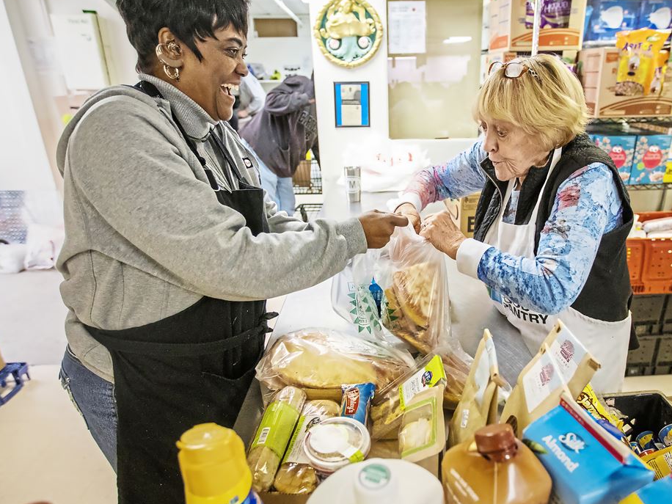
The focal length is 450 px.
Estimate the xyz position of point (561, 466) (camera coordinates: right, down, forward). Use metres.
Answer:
(0.26, 0.24, 0.51)

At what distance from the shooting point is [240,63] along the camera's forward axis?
43.0 inches

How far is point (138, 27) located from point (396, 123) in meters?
3.29

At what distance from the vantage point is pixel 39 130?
4.86 meters

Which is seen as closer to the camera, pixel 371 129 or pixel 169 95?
pixel 169 95

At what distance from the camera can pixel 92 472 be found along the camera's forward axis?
7.31 ft

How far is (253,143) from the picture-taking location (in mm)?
4074

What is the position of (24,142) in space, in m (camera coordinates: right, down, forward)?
(-3.31, -1.16, 4.86)

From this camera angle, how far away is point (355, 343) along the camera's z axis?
45.1 inches

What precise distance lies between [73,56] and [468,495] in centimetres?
562

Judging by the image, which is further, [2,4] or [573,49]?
[2,4]

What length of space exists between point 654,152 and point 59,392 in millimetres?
4015

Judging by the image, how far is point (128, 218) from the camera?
827 mm

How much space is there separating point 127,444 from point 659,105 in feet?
10.5

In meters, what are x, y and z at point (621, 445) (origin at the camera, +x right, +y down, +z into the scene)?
(0.31, 0.21, 0.49)

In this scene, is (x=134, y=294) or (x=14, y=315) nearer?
(x=134, y=294)

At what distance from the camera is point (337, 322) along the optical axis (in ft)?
4.62

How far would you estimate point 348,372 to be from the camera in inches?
39.9

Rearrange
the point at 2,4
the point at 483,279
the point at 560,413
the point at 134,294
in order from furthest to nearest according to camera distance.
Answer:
the point at 2,4, the point at 483,279, the point at 134,294, the point at 560,413

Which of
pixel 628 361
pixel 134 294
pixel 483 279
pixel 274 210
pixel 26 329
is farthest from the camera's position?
pixel 26 329

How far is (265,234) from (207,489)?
0.52 metres

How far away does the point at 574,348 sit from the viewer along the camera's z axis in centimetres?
69

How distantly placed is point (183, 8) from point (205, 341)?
0.71 m
